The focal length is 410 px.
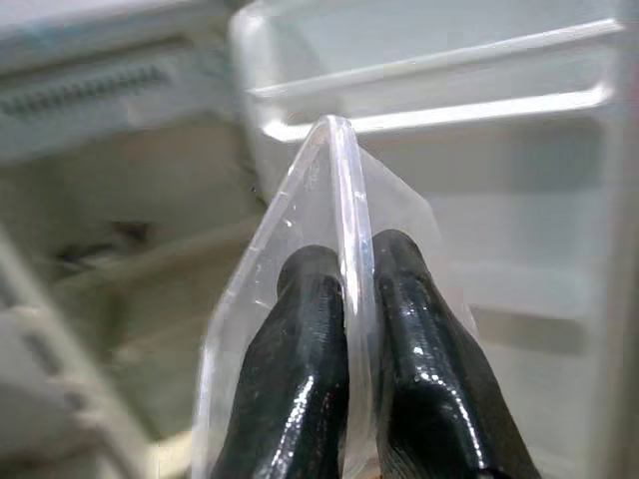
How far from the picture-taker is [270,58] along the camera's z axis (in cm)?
43.4

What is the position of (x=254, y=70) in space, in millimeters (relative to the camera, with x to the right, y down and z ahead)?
(-70, -175, 432)

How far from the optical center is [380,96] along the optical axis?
1.281ft

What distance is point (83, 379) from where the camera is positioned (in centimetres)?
67.5

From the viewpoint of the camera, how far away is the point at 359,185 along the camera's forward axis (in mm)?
96

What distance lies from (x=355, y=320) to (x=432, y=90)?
1.090ft

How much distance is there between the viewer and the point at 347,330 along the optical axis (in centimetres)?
6.9

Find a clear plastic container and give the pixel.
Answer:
(299, 231)

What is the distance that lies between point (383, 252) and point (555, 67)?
0.304 meters

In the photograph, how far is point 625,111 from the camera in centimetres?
28.9

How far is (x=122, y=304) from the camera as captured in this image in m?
0.845

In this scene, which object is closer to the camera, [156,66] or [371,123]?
[371,123]

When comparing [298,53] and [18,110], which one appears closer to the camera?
[298,53]

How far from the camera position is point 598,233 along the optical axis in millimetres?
339

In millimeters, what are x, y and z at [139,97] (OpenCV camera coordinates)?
(-272, -206, 607)

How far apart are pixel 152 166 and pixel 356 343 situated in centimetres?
87.1

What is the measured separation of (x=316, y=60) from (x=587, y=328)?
38.9 centimetres

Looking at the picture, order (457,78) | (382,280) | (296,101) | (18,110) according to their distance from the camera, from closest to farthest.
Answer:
(382,280), (457,78), (296,101), (18,110)
